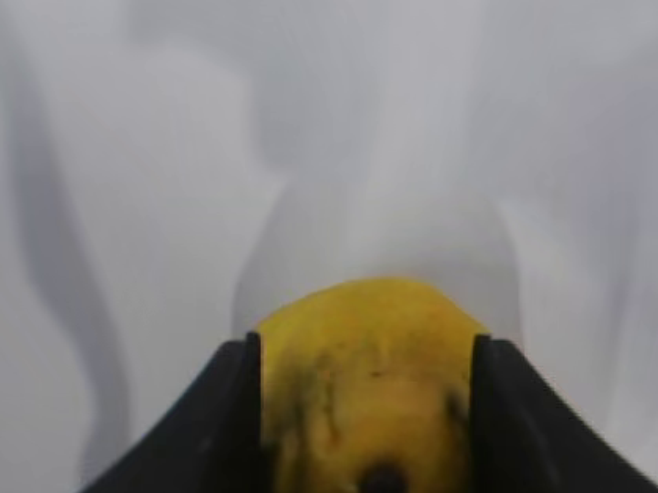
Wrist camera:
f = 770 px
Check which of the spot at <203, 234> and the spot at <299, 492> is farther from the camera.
The spot at <203, 234>.

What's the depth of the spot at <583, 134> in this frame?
17.5 centimeters.

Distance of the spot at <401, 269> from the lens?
18.6 centimeters.

